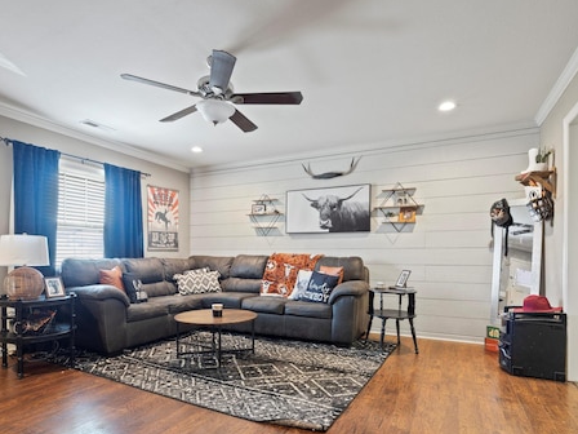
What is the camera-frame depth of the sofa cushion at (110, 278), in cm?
401.6
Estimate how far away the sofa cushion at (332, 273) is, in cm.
433.6
